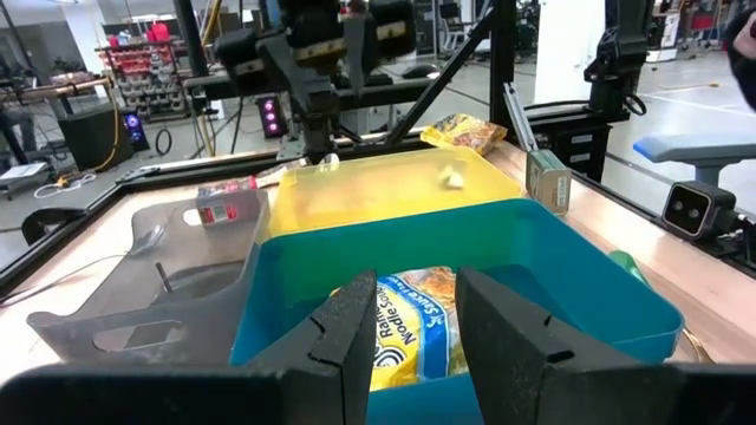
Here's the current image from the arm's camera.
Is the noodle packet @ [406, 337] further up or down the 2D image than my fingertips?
down
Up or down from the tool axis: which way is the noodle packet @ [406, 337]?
down
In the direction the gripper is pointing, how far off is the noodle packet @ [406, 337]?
about 9.6 centimetres
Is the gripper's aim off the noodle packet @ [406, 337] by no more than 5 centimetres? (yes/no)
no
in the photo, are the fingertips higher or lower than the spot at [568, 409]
higher
